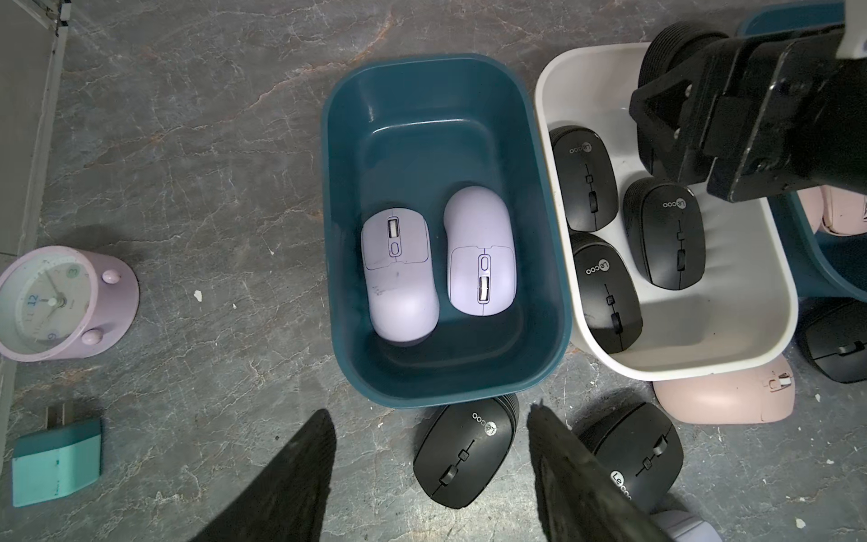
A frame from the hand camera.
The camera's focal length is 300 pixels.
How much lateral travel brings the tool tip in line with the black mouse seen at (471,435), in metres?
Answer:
0.029 m right.
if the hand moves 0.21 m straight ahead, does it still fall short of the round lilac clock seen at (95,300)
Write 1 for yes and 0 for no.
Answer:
0
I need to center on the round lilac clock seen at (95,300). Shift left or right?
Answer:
Left.
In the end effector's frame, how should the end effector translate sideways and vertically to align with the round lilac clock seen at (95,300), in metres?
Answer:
0.261 m left; 0.044 m down.
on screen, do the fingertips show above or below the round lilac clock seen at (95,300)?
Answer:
Below.
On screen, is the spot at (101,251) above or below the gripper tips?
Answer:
Above.
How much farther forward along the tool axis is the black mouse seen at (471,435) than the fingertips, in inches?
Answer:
3.3 in.
